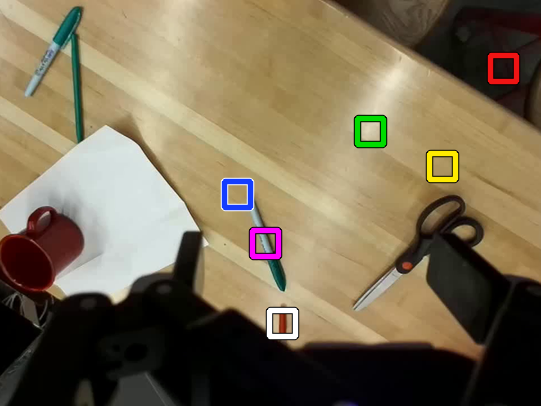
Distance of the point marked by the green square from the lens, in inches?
18.4 in
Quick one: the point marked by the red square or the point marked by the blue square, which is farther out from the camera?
the point marked by the red square
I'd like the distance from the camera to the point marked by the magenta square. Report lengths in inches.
21.2 in
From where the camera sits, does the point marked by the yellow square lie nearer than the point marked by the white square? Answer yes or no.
yes
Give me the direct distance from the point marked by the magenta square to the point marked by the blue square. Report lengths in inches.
2.9 in
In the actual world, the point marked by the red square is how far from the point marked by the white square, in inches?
41.8 in
